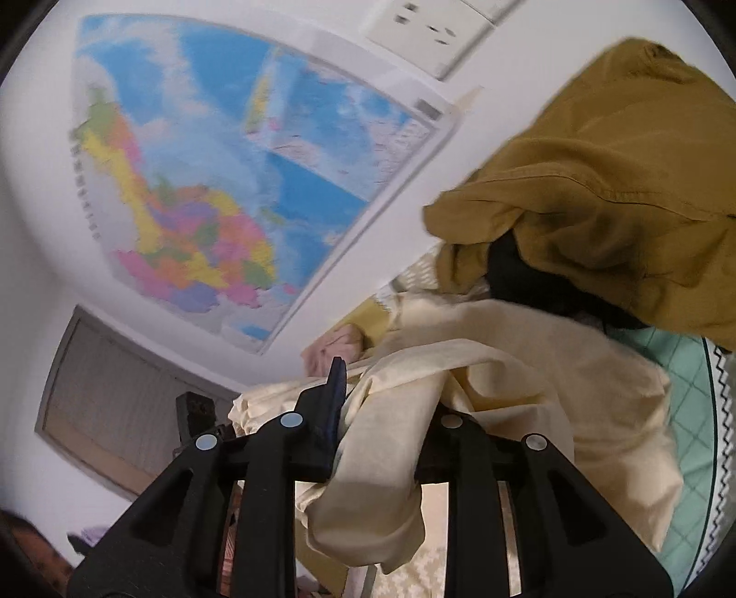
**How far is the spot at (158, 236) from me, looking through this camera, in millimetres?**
I'd say 454 millimetres.

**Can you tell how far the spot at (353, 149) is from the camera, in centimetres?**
The spot at (353, 149) sits about 29.4 centimetres away.

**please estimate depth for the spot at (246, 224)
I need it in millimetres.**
That's 406 millimetres.

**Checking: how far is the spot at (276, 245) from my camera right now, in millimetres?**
I'd estimate 439 millimetres.

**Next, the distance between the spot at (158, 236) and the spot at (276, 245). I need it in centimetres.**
~27.0 centimetres

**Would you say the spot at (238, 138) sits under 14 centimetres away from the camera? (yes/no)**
No

